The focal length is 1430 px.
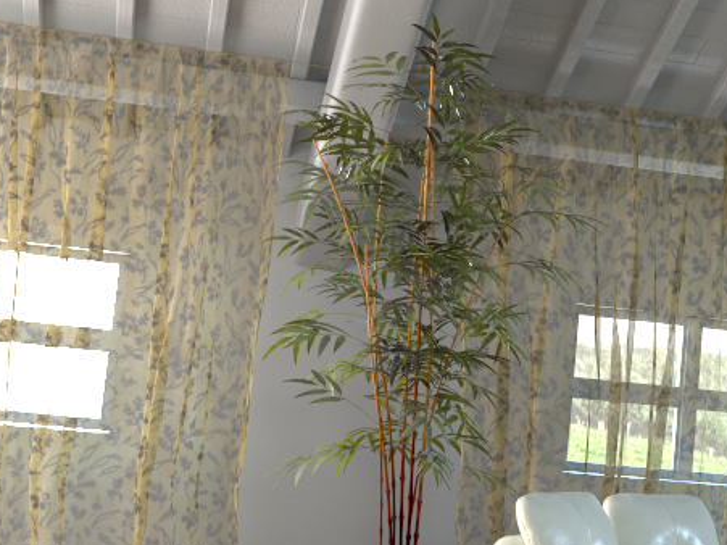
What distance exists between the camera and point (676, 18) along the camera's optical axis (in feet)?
21.7

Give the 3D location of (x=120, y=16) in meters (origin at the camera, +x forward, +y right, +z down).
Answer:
(6.78, -1.14, -1.21)

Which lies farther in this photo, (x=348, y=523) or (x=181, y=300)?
(x=181, y=300)

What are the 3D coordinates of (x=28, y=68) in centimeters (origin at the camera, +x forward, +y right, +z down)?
(1416, -327, -200)

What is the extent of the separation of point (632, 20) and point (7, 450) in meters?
8.83

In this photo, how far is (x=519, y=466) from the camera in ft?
40.9

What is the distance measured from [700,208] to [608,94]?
568cm

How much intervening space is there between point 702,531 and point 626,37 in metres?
2.73

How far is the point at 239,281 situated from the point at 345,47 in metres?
7.60

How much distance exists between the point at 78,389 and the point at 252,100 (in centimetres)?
728

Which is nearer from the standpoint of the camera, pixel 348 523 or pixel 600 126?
pixel 348 523

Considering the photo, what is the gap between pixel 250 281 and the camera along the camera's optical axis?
43.9ft

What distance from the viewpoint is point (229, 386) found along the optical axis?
13.4m

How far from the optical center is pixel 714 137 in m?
12.5

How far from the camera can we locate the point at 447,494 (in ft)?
25.5

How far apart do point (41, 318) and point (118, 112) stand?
6.98 ft

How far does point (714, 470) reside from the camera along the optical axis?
12.0 metres

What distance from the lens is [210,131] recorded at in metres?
13.4

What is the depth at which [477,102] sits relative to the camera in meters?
5.86

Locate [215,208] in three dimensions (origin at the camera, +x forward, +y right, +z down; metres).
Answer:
(13.50, -1.38, -0.60)
